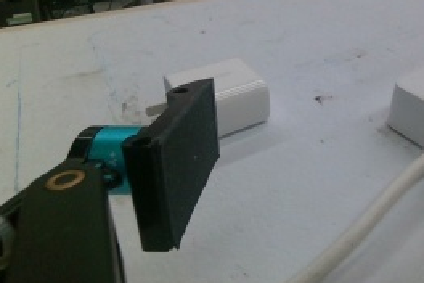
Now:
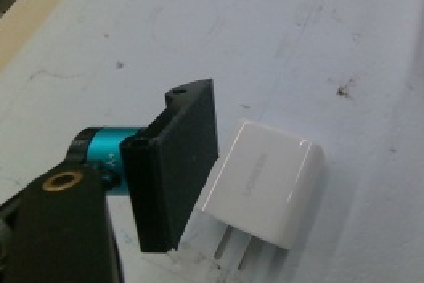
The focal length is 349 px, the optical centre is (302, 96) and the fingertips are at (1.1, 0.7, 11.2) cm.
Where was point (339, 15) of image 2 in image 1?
[357, 68]
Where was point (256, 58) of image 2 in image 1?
[281, 61]
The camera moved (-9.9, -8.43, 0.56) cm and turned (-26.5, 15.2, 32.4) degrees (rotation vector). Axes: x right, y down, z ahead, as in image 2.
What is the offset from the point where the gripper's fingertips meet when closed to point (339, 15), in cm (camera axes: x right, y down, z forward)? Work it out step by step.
Same point in image 1: (357, 68)
Lens distortion: small
Corrected for the turn = (357, 68) rotated by (26.5, -15.2, -32.4) degrees = (190, -109)
Disparity in x = 190 - 339 = -149 px
Pixels from centre = 190 - 302 = -112 px
Depth = (focal length * move right - pixels from centre * move ahead) / disparity = (349 * (-9.9) - (-112) * 0.56) / (-149) = (-3455.1 - (-62.72)) / (-149) = -3392.38 / (-149) = 22.8 cm
Right of the camera = (x - centre x) * depth / focal length = (339 - 302) * 22.8 / 349 = 2.4 cm
Down from the camera = (y - centre y) * depth / focal length = (15 - 96) * 22.8 / 349 = -5.3 cm
Offset = (right, down, depth) - fingertips = (2.4, -5.3, 22.8) - (1.1, 0.7, 11.2) = (1.3, -6.0, 11.6) cm
If I closed now, would that point be between the fingertips? no
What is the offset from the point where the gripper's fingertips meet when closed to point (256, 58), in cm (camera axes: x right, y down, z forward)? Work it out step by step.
Same point in image 1: (281, 61)
Lens distortion: small
Corrected for the turn = (281, 61) rotated by (26.5, -15.2, -32.4) degrees = (104, -71)
Disparity in x = 104 - 256 = -152 px
Pixels from centre = 104 - 302 = -198 px
Depth = (focal length * move right - pixels from centre * move ahead) / disparity = (349 * (-9.9) - (-198) * 0.56) / (-152) = (-3455.1 - (-110.88)) / (-152) = -3344.22 / (-152) = 22.0 cm
Right of the camera = (x - centre x) * depth / focal length = (256 - 302) * 22.0 / 349 = -2.9 cm
Down from the camera = (y - centre y) * depth / focal length = (58 - 96) * 22.0 / 349 = -2.4 cm
Offset = (right, down, depth) - fingertips = (-2.9, -2.4, 22.0) - (1.1, 0.7, 11.2) = (-4.0, -3.1, 10.8) cm
If I closed now, would that point be between the fingertips? no
